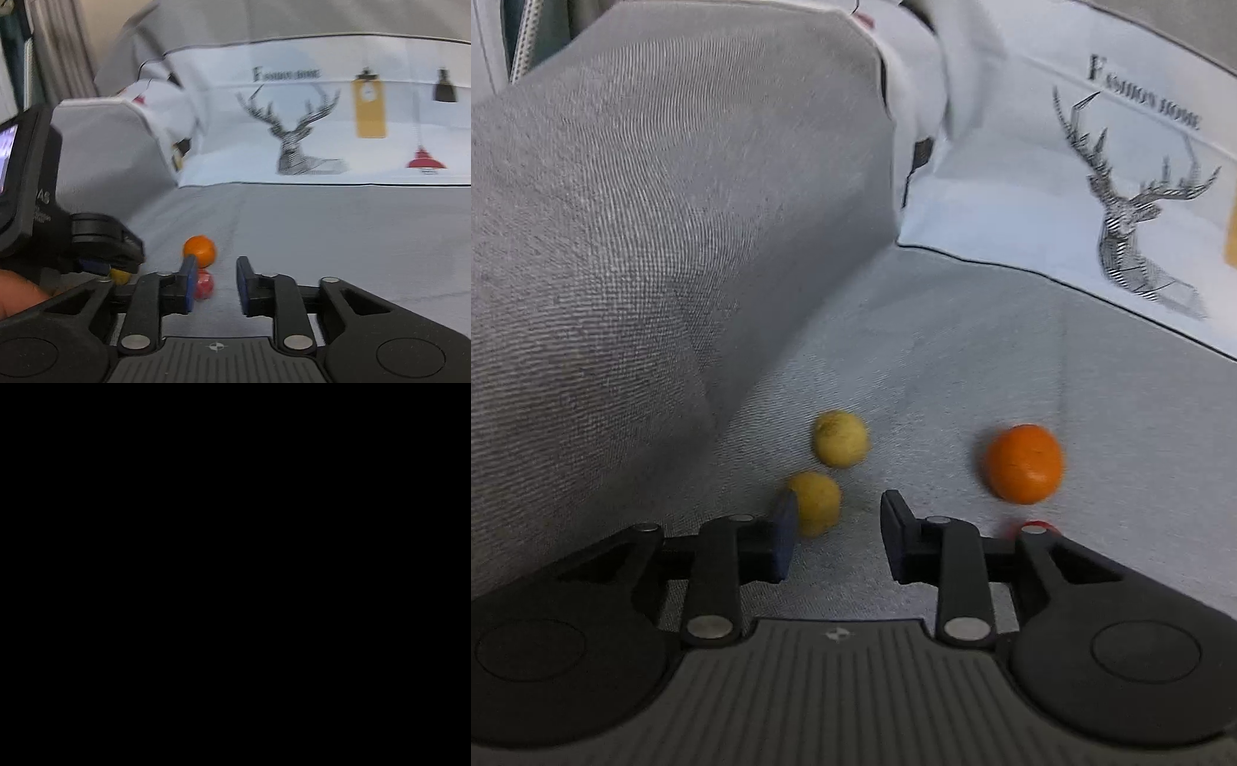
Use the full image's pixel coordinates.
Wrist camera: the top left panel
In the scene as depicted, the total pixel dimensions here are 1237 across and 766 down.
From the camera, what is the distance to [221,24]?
0.496 meters

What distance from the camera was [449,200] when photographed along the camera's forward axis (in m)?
0.330

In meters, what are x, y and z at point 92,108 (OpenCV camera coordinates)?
(-0.226, -0.134, 0.385)

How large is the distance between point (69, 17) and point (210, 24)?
607mm

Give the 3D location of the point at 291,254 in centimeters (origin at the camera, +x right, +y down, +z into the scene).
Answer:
(6.7, 7.4, 31.6)

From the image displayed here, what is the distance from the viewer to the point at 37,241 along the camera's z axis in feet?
0.383

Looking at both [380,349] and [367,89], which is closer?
[380,349]

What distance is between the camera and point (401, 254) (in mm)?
278

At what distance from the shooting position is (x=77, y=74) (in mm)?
779

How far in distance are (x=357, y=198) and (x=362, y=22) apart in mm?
342

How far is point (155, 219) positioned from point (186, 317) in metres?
0.192

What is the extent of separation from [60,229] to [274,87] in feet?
1.549

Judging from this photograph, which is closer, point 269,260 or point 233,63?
point 269,260

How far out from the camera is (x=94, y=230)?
159 mm

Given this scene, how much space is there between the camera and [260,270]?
30.3 cm

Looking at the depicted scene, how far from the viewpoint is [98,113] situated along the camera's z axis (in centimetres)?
37.3

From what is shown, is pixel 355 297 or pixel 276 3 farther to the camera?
pixel 276 3
